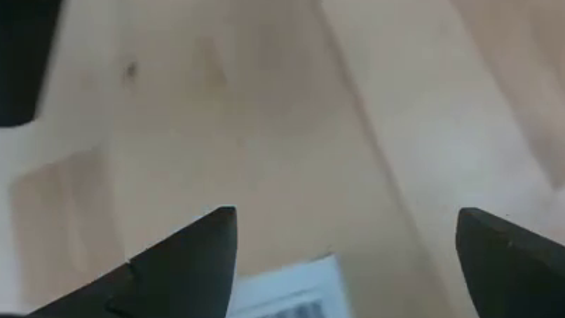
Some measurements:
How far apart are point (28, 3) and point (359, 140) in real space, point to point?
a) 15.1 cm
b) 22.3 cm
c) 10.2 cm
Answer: c
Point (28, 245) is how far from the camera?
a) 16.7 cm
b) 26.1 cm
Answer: a
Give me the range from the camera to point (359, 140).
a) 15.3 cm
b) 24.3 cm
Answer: a
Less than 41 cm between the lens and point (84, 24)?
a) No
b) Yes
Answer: b
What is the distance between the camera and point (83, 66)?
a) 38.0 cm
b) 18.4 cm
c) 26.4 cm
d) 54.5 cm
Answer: b
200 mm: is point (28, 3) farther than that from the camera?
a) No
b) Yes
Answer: a
